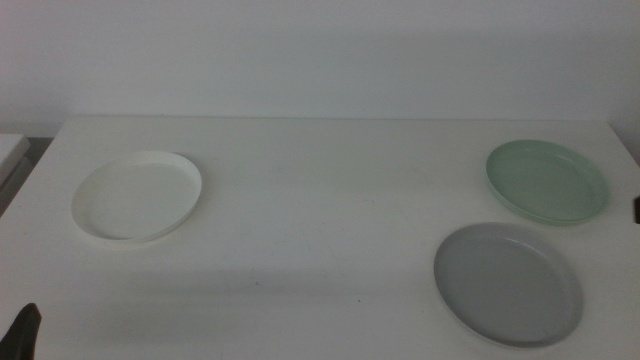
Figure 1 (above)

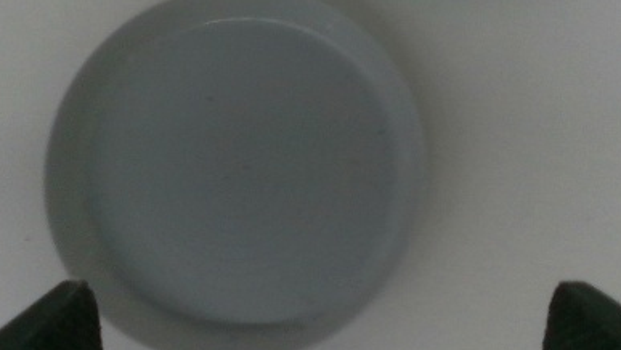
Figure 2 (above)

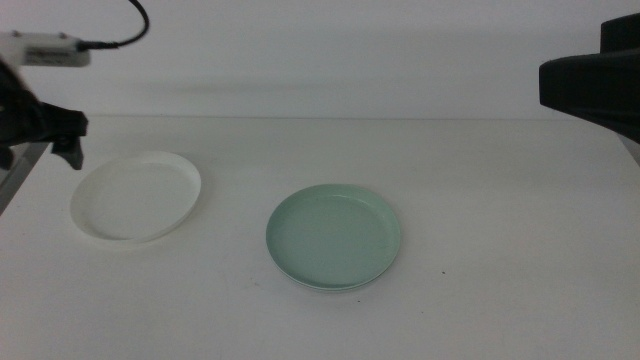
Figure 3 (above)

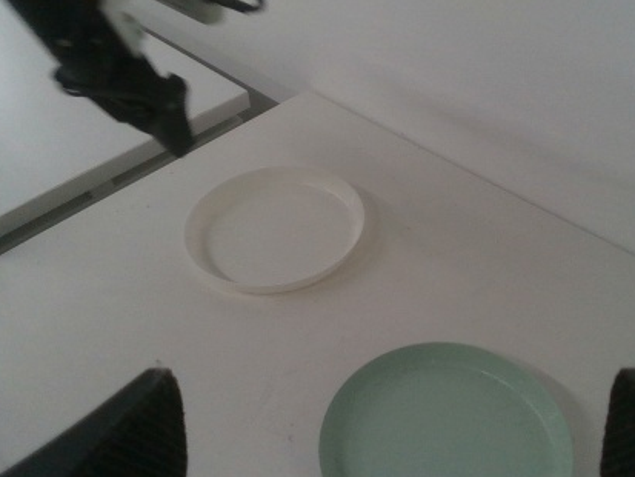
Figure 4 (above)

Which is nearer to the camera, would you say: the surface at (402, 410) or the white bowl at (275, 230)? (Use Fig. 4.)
The nearer one is the surface at (402, 410).
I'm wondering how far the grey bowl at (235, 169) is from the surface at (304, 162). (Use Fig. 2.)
About 34 mm apart.
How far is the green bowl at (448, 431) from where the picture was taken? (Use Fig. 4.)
The depth is 532 mm.
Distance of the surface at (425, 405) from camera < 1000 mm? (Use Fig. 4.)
Yes.
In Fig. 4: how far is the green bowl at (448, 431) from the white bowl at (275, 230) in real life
My estimate is 283 mm.
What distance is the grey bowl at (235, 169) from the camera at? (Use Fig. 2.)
The grey bowl at (235, 169) sits about 358 mm away.
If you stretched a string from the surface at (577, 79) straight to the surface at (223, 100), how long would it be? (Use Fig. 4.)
I get 471 mm.
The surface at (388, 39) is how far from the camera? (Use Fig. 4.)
Somewhere near 757 mm.
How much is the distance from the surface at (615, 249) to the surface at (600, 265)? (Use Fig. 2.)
Roughly 10 mm.
